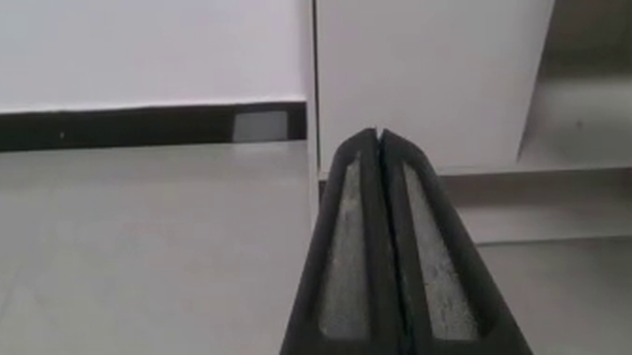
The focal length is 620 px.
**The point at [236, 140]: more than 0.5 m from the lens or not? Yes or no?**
Yes

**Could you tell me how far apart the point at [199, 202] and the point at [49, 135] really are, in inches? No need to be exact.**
11 in

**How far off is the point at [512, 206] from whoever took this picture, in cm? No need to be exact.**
92 cm

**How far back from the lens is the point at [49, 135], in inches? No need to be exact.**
40 in

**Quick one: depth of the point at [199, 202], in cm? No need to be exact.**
96 cm

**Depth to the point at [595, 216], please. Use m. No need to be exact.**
0.92 m

